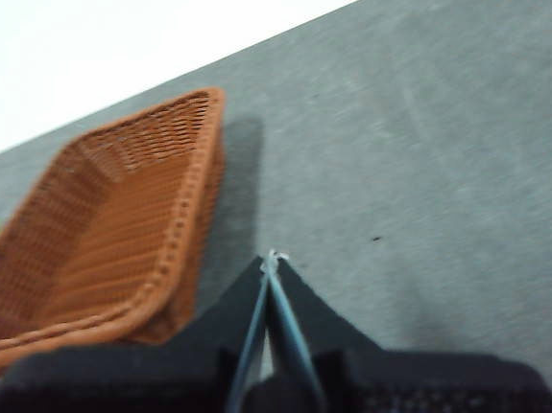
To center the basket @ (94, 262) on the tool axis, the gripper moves 6.0 inches left and 5.0 inches down.
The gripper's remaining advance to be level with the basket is 8.2 inches.
